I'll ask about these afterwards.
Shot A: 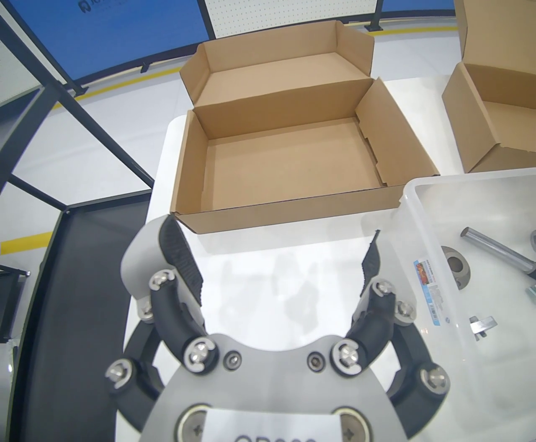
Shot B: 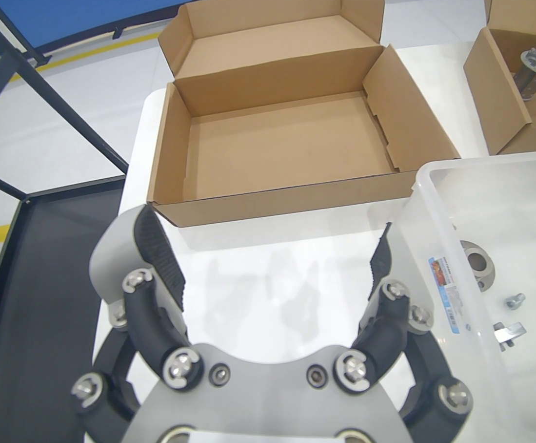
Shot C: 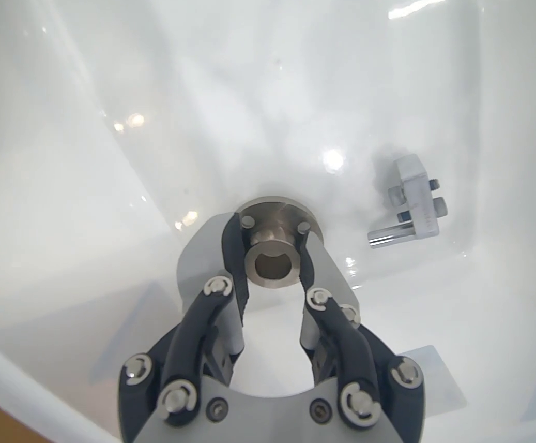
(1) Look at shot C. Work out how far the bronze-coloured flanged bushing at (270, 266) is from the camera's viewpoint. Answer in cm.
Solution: approximately 13.0 cm
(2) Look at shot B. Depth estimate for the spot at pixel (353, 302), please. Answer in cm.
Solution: approximately 24.8 cm
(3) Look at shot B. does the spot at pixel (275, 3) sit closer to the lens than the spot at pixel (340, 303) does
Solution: no
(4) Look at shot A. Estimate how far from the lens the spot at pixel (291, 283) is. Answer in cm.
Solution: approximately 25.5 cm
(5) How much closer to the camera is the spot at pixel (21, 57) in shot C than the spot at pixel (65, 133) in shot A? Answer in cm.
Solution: 126.8 cm
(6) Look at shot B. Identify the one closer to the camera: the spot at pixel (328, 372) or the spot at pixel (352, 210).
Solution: the spot at pixel (328, 372)
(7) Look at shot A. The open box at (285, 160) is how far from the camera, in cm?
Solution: approximately 34.4 cm
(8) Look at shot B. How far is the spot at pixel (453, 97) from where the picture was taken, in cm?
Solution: approximately 35.3 cm
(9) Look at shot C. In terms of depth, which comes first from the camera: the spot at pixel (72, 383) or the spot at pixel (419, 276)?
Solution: the spot at pixel (419, 276)
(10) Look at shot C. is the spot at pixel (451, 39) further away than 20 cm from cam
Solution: no
